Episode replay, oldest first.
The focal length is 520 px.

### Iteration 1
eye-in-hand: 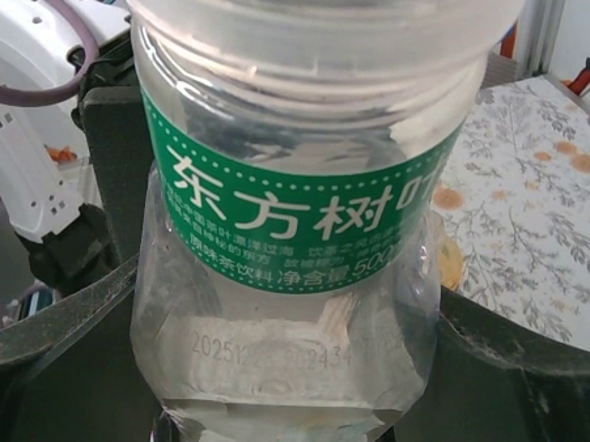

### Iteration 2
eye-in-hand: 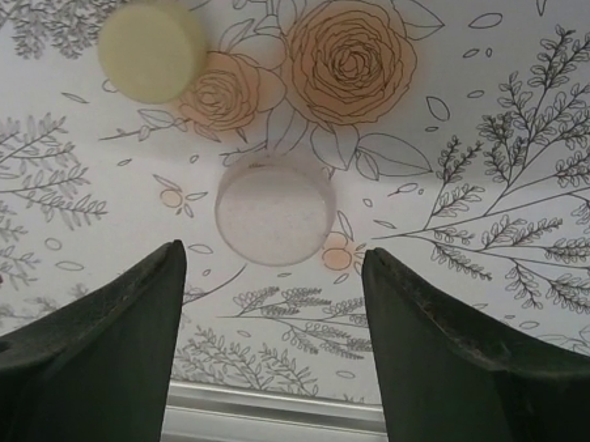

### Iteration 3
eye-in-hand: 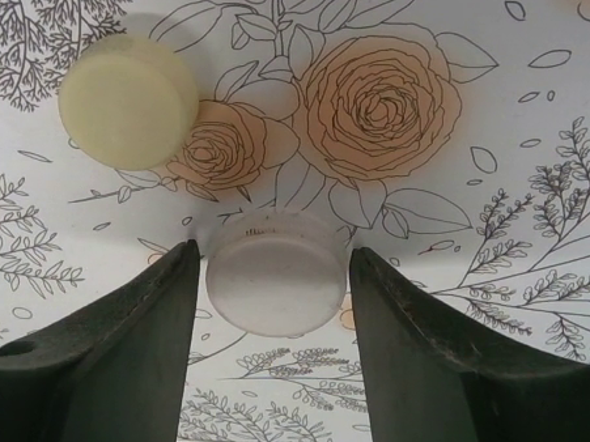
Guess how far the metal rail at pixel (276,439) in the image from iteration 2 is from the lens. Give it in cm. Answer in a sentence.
Its depth is about 25.5 cm.
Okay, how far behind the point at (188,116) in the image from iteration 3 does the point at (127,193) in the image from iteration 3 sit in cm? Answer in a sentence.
The point at (127,193) in the image from iteration 3 is 2.3 cm farther back.
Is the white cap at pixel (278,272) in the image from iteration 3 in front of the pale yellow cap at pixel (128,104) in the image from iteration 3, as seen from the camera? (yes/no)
No.
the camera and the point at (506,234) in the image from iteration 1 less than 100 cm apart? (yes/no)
Yes.
